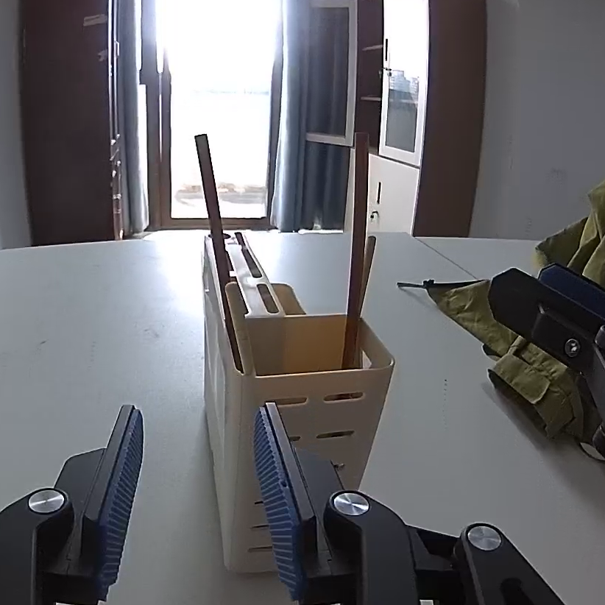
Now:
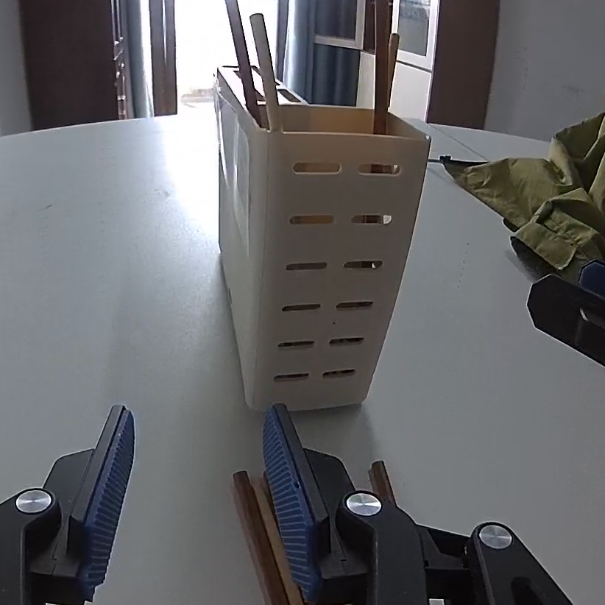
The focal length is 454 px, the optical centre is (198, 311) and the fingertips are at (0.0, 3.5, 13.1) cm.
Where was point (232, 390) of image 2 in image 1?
[213, 551]
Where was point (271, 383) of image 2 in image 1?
[246, 553]
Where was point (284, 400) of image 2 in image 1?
[258, 565]
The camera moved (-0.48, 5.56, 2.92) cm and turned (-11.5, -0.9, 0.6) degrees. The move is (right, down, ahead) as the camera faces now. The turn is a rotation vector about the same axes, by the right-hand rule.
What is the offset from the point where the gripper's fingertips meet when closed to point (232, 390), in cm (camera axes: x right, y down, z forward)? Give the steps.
Same point in image 1: (213, 551)
Lens distortion: too large to triangulate
Depth ≈ 27.4 cm
Right of the camera = (x - centre x) * depth / focal length = (232 - 198) * 27.4 / 454 = 2.1 cm
Down from the camera = (y - centre y) * depth / focal length = (390 - 311) * 27.4 / 454 = 4.8 cm
Offset = (right, down, depth) - fingertips = (2.1, 4.8, 27.4) - (0.0, 3.5, 13.1) = (2.1, 1.3, 14.3) cm
Would the fingertips close on that exact spot? no
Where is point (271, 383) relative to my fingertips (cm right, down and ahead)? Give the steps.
Same point in image 1: (246, 553)
Lens distortion: too large to triangulate
Depth ≈ 23.8 cm
Right of the camera = (x - centre x) * depth / focal length = (271 - 198) * 23.8 / 454 = 3.8 cm
Down from the camera = (y - centre y) * depth / focal length = (383 - 311) * 23.8 / 454 = 3.8 cm
Offset = (right, down, depth) - fingertips = (3.8, 3.8, 23.8) - (0.0, 3.5, 13.1) = (3.8, 0.3, 10.7) cm
Would the fingertips close on that exact spot? no
